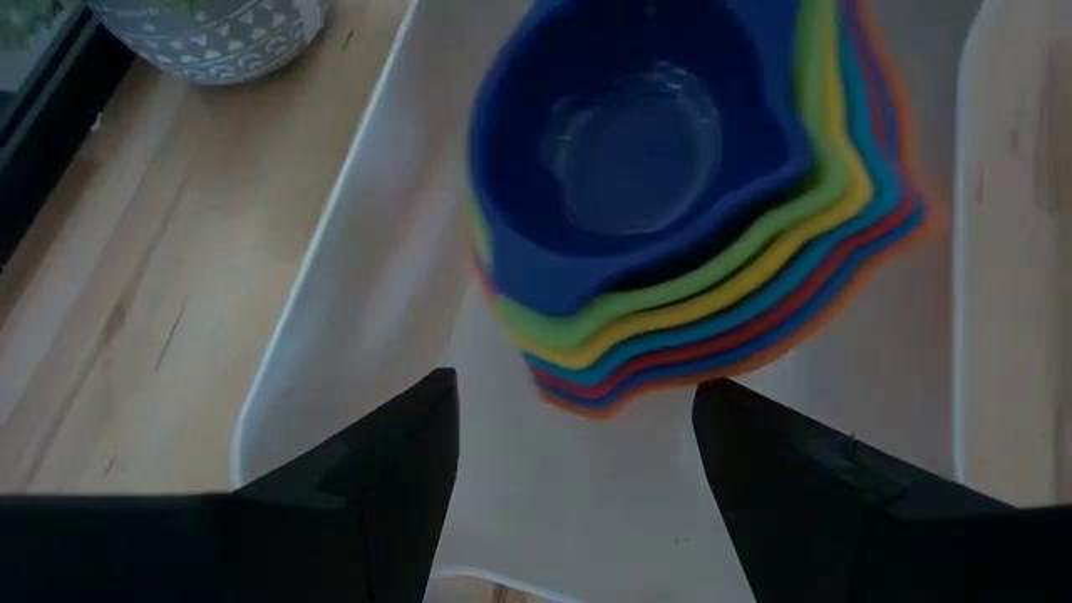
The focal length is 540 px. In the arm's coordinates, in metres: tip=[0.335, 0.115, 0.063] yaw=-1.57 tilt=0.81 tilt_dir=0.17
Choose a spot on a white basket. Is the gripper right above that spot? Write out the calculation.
White basket: pixel (587, 521)
Going straight down, the gripper lands at: (607, 455)
Offset right in the picture ≈ -0.007 m
Offset up in the picture ≈ -0.018 m
Picture right, in the arm's axes = (cos(yaw), sin(yaw)) = (cos(-1.57), sin(-1.57)) = (0.001, -1.000)
Picture up, in the arm's axes = (-sin(yaw), cos(yaw)) = (1.000, 0.001)
Move = offset right * picture right + offset up * picture up = -0.007 * (0.001, -1.000) + (-0.018) * (1.000, 0.001) = (-0.018, 0.007) m
Goal = tip + move = (0.335, 0.115) + (-0.018, 0.007) = (0.317, 0.122) m
Distance to move = sqrt((-0.018)^2 + 0.007^2) = 0.019 m
Lined up (within 0.02 m)? 0.019 < 0.02, so yes
